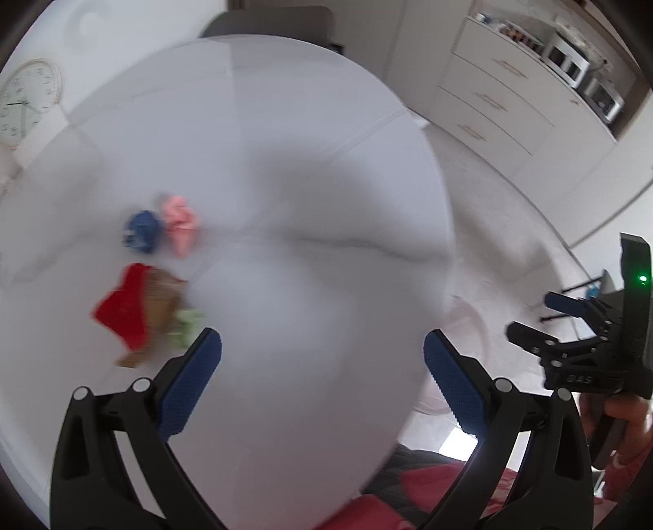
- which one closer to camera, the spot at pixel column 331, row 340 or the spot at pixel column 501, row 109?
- The spot at pixel column 331, row 340
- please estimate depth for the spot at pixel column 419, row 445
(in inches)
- Approx. 30.4 inches
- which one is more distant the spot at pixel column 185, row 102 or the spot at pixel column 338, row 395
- The spot at pixel column 185, row 102
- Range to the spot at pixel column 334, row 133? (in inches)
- Approx. 11.6 inches
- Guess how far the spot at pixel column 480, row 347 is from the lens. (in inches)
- Approx. 17.1 inches
